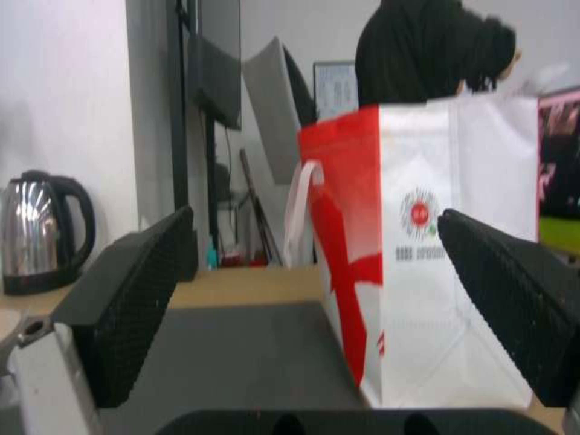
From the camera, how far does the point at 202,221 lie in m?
1.39

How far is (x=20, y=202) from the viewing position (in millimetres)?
723

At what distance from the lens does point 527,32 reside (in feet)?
9.14

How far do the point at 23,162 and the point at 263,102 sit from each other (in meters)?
1.27

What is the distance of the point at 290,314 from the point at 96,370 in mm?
582

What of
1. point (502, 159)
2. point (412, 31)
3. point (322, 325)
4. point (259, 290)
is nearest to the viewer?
point (502, 159)

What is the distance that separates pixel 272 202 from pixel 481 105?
273.4 centimetres

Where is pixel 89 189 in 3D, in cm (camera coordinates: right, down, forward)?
(-59.8, -7.1, 86.3)

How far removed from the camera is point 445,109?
0.33m

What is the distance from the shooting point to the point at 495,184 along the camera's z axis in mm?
333

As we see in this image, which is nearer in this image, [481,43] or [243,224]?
[481,43]

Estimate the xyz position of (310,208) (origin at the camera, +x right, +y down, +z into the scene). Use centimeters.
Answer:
(2.9, -1.4, 42.9)

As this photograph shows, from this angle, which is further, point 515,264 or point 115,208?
point 115,208

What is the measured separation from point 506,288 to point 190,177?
122.5 centimetres

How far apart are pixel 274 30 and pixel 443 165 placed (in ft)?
9.39

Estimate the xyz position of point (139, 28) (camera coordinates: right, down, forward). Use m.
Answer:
(-0.462, -0.441, 0.885)

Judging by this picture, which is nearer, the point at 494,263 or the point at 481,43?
the point at 494,263

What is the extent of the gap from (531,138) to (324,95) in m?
2.48

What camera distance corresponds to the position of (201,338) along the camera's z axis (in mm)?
542

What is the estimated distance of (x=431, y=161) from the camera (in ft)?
1.11

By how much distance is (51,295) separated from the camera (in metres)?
0.73

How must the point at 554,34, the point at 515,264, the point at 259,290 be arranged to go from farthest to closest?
the point at 554,34 > the point at 259,290 > the point at 515,264

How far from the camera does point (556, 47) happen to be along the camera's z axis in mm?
2790
